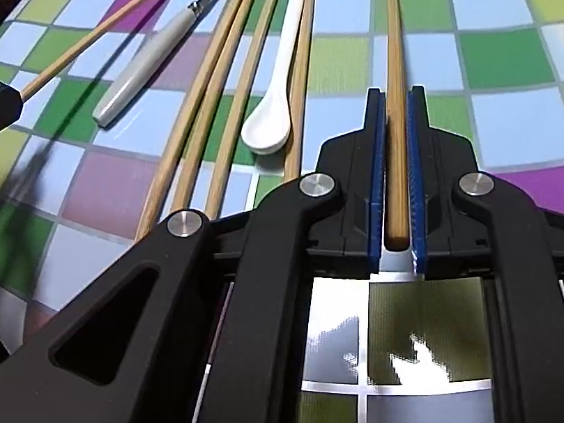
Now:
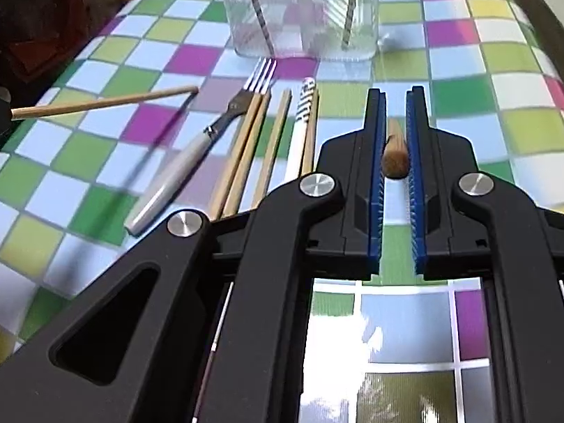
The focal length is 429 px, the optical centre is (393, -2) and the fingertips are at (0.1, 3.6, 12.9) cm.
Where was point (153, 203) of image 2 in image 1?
[127, 86]
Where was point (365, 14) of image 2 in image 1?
out of view
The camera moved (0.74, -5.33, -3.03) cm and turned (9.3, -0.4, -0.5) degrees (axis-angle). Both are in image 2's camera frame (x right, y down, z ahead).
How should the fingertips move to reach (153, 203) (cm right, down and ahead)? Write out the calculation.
In image 1: (127, 86)
Lens distortion: too large to triangulate
Depth ≈ 22.5 cm
Right of the camera ≈ -15.8 cm
Down from the camera ≈ 13.4 cm
From the fingertips = (right, down, depth) - fingertips = (-15.8, 13.4, 22.5) - (0.1, 3.6, 12.9) = (-15.9, 9.8, 9.6) cm
Would the fingertips close on that exact spot? no
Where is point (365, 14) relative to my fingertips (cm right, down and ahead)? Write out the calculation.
In image 1: out of view, so can't triangulate
Depth ≈ 38.3 cm
Right of the camera = (x - centre x) · depth / focal length = (365 - 393) · 38.3 / 429 = -2.5 cm
Down from the camera = (y - centre y) · depth / focal length = (14 - (-2)) · 38.3 / 429 = 1.4 cm
From the fingertips = (right, down, depth) - fingertips = (-2.5, 1.4, 38.3) - (0.1, 3.6, 12.9) = (-2.6, -2.2, 25.4) cm
Would the fingertips close on that exact spot? no
